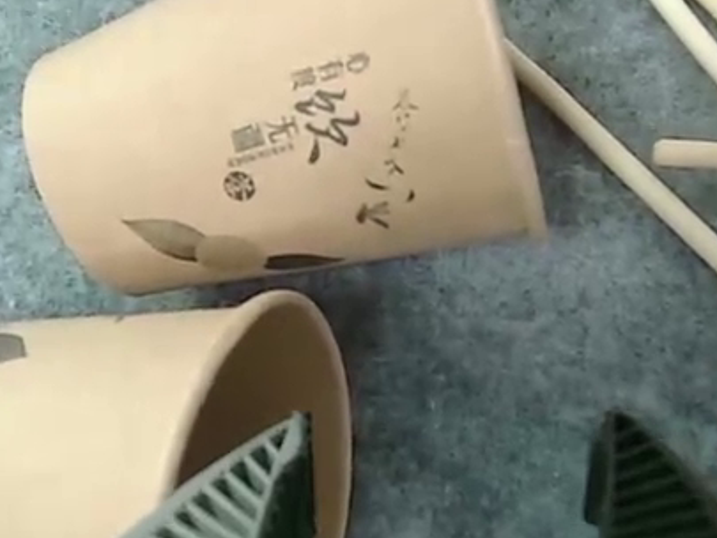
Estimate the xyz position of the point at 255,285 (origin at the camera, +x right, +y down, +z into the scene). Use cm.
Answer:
(-2.3, 0.4, 17.7)

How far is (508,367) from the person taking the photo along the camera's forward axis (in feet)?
0.537

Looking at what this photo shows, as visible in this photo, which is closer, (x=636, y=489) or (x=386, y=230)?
(x=636, y=489)

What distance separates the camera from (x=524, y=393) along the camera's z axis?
16.2cm

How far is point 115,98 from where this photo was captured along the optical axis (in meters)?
0.132

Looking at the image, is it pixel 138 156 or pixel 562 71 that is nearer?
pixel 138 156

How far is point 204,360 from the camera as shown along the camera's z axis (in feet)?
0.360

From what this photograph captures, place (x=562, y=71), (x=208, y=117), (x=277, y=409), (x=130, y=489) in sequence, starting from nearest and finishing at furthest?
(x=130, y=489)
(x=208, y=117)
(x=277, y=409)
(x=562, y=71)

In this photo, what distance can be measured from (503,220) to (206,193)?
0.048 meters

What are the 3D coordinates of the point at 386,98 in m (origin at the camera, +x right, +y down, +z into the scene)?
(0.004, -0.025, 0.119)

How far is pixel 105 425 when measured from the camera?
0.109 meters

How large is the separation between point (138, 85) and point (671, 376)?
114 millimetres

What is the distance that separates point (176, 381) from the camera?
10.8 centimetres

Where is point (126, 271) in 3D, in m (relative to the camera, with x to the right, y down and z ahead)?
(-0.041, 0.001, 0.143)

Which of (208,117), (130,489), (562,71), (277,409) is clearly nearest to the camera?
(130,489)

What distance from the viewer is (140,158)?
13.1 cm

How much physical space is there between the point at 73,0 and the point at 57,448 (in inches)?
5.41

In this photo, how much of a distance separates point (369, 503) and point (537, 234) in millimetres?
68

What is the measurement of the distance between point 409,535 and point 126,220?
3.20 inches

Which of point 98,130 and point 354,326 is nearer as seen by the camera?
point 98,130

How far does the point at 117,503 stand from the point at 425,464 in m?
0.074

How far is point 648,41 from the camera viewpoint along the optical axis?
181 mm

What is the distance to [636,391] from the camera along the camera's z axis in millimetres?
158
